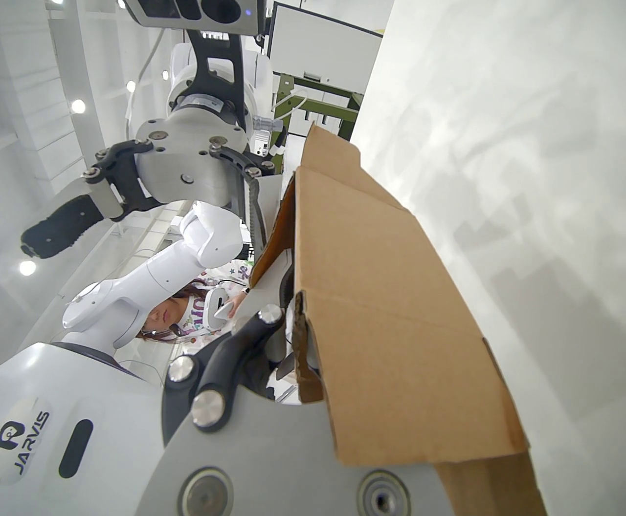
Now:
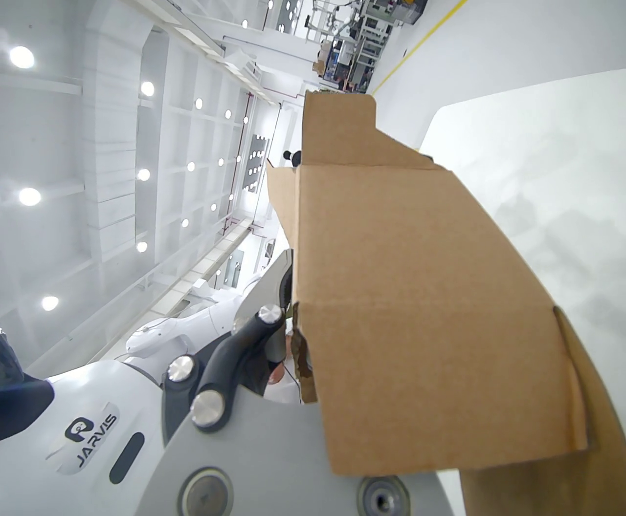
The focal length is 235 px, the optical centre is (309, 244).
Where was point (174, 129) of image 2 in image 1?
[99, 40]
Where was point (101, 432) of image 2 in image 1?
[35, 432]
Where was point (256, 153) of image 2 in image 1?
hidden
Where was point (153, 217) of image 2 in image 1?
hidden
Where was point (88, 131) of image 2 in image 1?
[1, 66]
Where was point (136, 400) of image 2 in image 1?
[72, 387]
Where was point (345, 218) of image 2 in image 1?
moved
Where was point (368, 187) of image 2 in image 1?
moved
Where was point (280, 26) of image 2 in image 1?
out of view
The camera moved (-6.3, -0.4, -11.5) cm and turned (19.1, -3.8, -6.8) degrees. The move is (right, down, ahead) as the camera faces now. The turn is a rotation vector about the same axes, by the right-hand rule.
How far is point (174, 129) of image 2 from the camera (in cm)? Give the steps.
In image 1: (99, 40)
Lens distortion: too large to triangulate
Estimated depth ≈ 468.2 cm
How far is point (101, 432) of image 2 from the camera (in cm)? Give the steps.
In image 1: (35, 432)
Lens distortion: too large to triangulate
Estimated depth ≈ 28.8 cm
